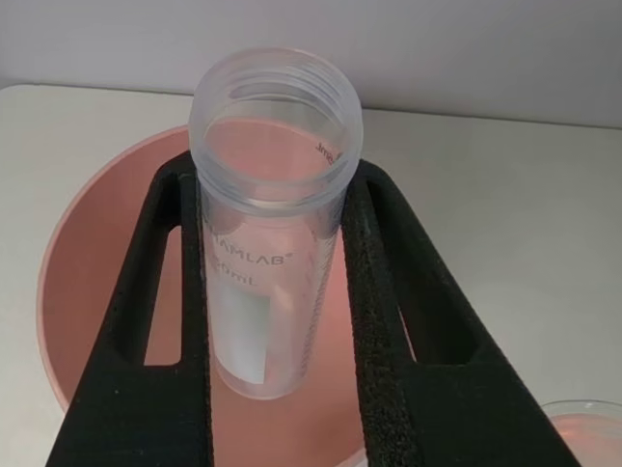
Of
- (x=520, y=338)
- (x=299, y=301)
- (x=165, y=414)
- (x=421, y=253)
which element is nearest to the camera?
(x=165, y=414)

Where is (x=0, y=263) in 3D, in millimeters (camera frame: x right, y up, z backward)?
(-164, -17, -309)

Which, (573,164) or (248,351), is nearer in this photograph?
(248,351)

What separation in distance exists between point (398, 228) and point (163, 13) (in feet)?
0.756

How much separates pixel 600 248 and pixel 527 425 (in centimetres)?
28.9

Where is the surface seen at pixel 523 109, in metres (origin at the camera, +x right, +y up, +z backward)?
(0.115, 0.069, -0.358)

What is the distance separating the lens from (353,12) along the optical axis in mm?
292

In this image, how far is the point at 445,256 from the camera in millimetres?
330

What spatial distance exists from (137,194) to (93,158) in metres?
0.086

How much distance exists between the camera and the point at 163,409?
7.4 centimetres

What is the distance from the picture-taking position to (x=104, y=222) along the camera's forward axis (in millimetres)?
262

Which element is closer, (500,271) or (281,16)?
(281,16)

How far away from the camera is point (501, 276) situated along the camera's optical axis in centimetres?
32.8

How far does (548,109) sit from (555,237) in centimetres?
7.2

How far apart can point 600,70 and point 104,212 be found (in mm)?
251

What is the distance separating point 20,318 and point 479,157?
10.17 inches

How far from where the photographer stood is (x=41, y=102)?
1.151 feet

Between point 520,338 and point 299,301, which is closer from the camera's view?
point 299,301

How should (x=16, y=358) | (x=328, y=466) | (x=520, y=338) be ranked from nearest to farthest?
(x=328, y=466) < (x=16, y=358) < (x=520, y=338)

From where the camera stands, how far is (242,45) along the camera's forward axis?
0.316 meters

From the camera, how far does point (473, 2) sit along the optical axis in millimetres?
284

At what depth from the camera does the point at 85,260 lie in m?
0.255

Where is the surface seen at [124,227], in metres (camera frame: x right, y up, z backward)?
(-0.085, 0.003, -0.274)
